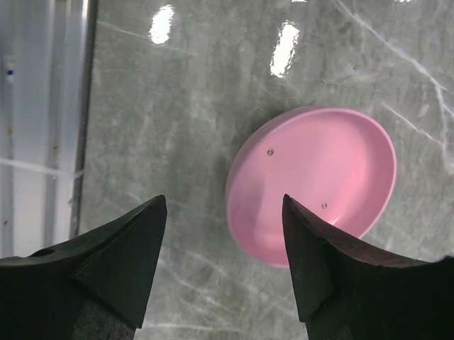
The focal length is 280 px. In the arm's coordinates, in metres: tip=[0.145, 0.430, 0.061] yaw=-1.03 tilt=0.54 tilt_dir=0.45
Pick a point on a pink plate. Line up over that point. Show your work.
Pink plate: at (328, 157)
Spot straight below the gripper: (222, 188)
Offset right in the picture ≈ 0.072 m
Offset up in the picture ≈ 0.011 m
Picture right, in the arm's axes = (cos(yaw), sin(yaw)) = (cos(-1.03), sin(-1.03)) = (0.515, -0.857)
Picture up, in the arm's axes = (-sin(yaw), cos(yaw)) = (0.857, 0.515)
Move = offset right × picture right + offset up × picture up = 0.072 × (0.515, -0.857) + 0.011 × (0.857, 0.515) = (0.047, -0.056) m
Goal = tip + move = (0.145, 0.430) + (0.047, -0.056) = (0.192, 0.374) m
Length of the move = √(0.047² + (-0.056)²) = 0.073 m
Lined up before moving (within 0.02 m)? 0.073 ≥ 0.02, so no
